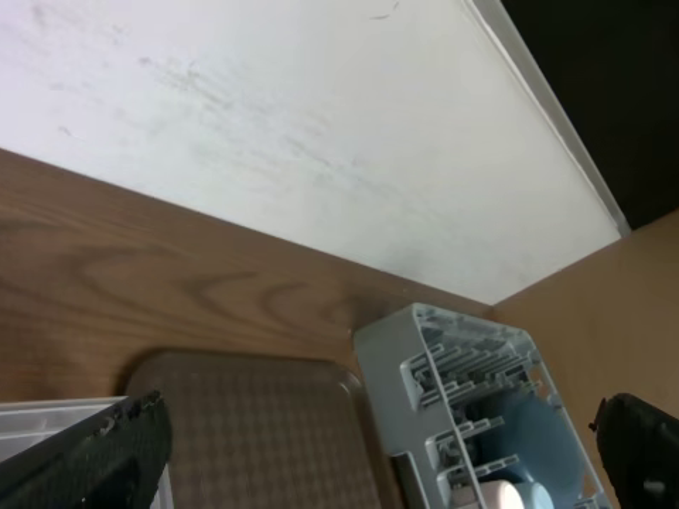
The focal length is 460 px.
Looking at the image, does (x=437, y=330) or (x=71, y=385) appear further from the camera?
(x=437, y=330)

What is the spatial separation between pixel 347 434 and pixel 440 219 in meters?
0.357

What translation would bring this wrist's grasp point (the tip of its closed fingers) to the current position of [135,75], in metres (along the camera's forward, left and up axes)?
(0.288, 0.171, 0.177)

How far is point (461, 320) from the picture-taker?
0.708 m

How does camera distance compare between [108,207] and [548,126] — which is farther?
[548,126]

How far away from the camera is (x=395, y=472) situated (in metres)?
0.551

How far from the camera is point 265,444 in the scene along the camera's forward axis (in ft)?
1.454

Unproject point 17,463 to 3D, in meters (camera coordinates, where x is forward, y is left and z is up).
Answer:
(0.069, 0.045, -0.030)

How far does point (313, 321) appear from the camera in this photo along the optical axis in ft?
1.958

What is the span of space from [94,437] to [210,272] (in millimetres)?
442

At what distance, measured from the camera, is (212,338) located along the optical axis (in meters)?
0.466

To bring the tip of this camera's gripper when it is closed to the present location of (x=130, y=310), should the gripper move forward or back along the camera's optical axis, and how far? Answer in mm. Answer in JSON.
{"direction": "forward", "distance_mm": 323}

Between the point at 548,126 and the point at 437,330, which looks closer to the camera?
the point at 548,126

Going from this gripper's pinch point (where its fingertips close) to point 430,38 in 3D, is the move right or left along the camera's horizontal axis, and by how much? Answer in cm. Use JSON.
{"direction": "right", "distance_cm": 7.7}

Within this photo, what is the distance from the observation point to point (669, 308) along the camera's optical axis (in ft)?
2.987

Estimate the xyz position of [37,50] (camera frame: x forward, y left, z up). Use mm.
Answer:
(348, 215, 146)

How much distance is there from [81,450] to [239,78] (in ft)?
1.256

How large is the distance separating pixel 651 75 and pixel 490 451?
618mm

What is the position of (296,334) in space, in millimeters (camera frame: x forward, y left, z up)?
(560, 50, -96)

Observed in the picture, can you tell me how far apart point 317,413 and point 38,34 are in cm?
41.8

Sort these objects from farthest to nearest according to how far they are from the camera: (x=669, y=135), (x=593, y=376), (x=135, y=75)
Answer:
(x=593, y=376), (x=669, y=135), (x=135, y=75)

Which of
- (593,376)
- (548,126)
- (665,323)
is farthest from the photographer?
(593,376)

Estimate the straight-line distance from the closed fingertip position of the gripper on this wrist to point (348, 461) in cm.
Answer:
46.1

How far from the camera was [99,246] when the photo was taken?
0.429m

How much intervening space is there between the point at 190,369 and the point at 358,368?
10.07 inches

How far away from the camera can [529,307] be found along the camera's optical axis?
3.685ft

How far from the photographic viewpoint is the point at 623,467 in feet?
0.266
